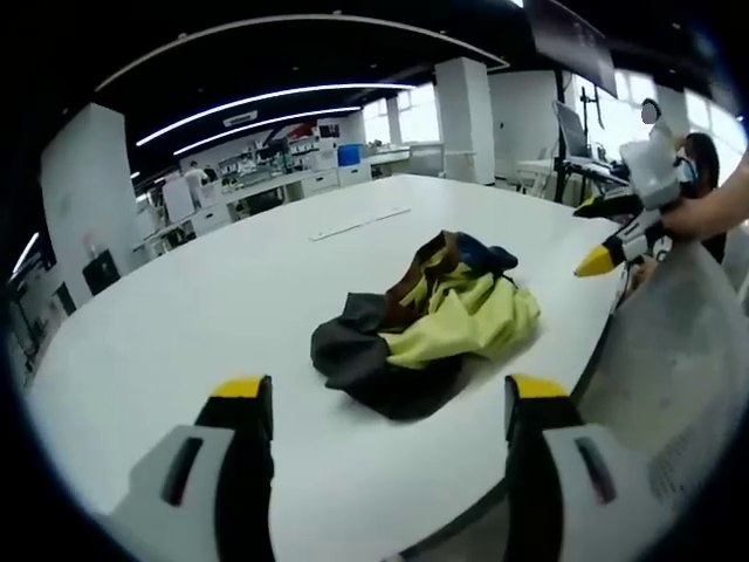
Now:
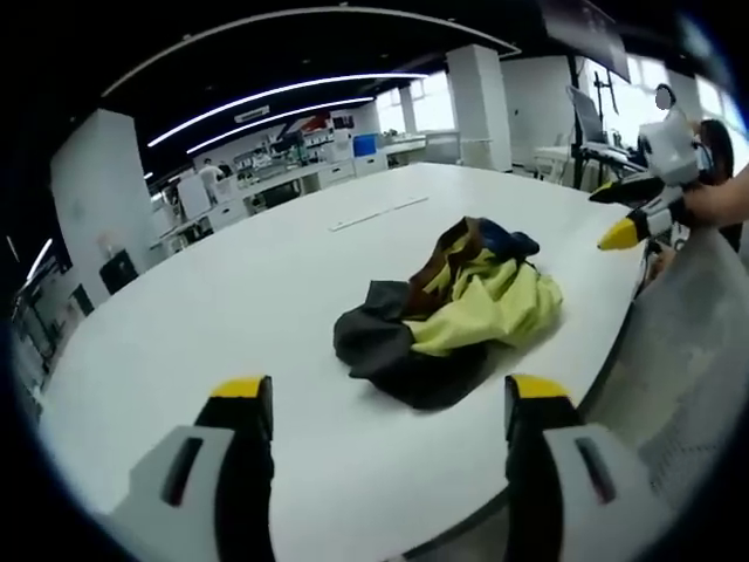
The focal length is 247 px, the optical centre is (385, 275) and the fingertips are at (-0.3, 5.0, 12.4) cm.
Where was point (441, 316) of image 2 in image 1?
[417, 329]
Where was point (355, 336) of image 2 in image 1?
[332, 347]
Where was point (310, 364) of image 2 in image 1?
[289, 373]
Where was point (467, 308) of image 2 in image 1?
[443, 321]
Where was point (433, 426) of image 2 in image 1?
[409, 436]
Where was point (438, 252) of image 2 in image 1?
[415, 265]
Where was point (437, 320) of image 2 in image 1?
[412, 332]
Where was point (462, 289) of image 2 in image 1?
[439, 303]
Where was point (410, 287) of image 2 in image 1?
[386, 300]
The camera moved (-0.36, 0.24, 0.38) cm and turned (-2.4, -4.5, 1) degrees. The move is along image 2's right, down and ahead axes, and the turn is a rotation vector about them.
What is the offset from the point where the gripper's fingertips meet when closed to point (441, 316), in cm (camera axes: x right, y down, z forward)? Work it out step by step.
In image 1: (417, 329)
Lens distortion: small
Corrected for the turn = (417, 329) rotated by (2.4, 4.5, -1) degrees = (437, 318)
Parallax in x = 437 - 441 = -4 px, too small to triangulate
Depth by eye ≈ 22.2 cm
Right of the camera ≈ 5.2 cm
Down from the camera ≈ 3.8 cm
From the fingertips = (right, down, depth) - fingertips = (5.2, 3.8, 22.2) - (-0.3, 5.0, 12.4) = (5.5, -1.2, 9.8) cm
Between the fingers? no
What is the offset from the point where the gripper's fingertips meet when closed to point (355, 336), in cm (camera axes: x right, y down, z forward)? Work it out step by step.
In image 1: (332, 347)
Lens distortion: small
Corrected for the turn = (332, 347) rotated by (2.4, 4.5, -1) degrees = (354, 336)
Parallax in x = 354 - 355 = -1 px, too small to triangulate
Depth by eye ≈ 24.8 cm
Right of the camera ≈ -3.1 cm
Down from the camera ≈ 6.3 cm
From the fingertips = (right, down, depth) - fingertips = (-3.1, 6.3, 24.8) - (-0.3, 5.0, 12.4) = (-2.8, 1.3, 12.4) cm
Between the fingers? no
